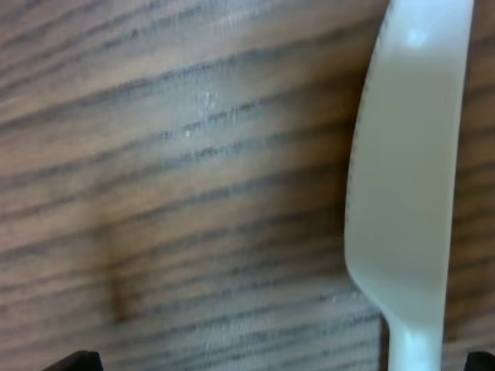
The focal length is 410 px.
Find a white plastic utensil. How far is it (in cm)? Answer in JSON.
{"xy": [407, 130], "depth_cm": 8.4}
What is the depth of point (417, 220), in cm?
9.1
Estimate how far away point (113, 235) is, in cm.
9.8
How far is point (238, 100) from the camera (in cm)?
8.5
